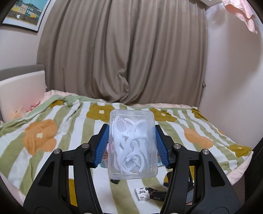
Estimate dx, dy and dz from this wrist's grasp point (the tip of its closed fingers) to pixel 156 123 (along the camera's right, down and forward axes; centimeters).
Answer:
(19.7, 14.2, 63.9)

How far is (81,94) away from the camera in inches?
40.85

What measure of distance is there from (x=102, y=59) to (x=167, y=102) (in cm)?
94.5

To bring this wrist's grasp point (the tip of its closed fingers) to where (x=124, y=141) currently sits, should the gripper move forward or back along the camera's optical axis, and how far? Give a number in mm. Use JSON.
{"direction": "back", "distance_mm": 24}

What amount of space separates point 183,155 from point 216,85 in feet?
4.665

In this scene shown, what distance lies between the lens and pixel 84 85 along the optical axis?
101.7 cm

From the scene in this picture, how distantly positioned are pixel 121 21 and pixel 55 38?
792 mm

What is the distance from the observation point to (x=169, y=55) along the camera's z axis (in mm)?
1075

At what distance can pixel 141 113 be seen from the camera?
12.3cm

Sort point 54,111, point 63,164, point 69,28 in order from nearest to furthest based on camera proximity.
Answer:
1. point 63,164
2. point 54,111
3. point 69,28

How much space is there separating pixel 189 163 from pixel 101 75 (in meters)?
1.051

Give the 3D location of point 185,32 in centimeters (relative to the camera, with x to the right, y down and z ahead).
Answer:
(71.2, -89.4, 97.7)

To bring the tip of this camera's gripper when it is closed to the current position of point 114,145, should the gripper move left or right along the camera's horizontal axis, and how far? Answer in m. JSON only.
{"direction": "left", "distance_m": 0.018}

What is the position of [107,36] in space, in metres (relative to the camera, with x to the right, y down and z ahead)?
(-0.244, -0.636, 0.849)

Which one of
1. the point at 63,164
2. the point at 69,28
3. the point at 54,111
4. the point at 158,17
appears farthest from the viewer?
the point at 158,17

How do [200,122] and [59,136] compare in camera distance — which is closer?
[59,136]

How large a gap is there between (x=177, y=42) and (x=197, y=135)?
1.081 m

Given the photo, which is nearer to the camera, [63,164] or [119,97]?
[63,164]

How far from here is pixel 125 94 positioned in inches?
42.30

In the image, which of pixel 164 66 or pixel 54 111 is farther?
pixel 164 66

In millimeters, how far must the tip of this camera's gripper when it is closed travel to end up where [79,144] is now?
476

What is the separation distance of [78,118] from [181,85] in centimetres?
121.9

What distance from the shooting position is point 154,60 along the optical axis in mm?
1058

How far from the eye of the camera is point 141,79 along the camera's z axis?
3.400 feet

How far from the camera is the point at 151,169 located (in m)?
0.095

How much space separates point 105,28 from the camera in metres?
0.827

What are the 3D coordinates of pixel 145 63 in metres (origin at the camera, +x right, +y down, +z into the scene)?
(0.140, -0.379, 0.986)
